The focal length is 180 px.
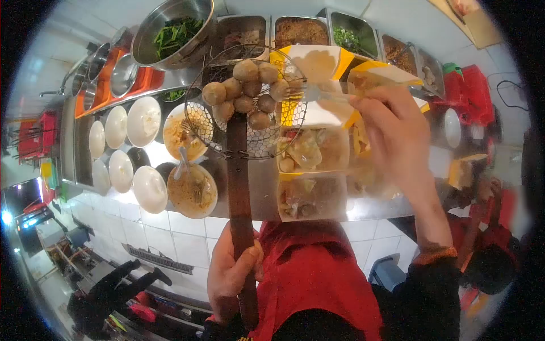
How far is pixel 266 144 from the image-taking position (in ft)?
0.979

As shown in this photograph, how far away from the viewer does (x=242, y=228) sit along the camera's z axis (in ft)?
0.779

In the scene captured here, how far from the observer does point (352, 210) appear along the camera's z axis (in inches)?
18.35

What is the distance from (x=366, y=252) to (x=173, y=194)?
5.903 feet

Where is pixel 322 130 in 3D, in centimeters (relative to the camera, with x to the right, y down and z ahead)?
(13.9, -10.5, 42.7)

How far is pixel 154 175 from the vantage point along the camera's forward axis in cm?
49.8

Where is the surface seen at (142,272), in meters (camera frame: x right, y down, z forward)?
(-1.544, 1.224, 1.441)

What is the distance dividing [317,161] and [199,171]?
318mm

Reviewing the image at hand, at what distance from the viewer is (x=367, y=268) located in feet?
4.808

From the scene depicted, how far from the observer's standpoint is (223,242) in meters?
0.224

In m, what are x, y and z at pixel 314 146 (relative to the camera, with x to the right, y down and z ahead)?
(0.116, -0.064, 0.431)

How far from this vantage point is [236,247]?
0.229 meters

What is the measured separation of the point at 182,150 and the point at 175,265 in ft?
5.882

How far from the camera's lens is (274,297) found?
26.7 cm

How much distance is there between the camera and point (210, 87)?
0.208 meters
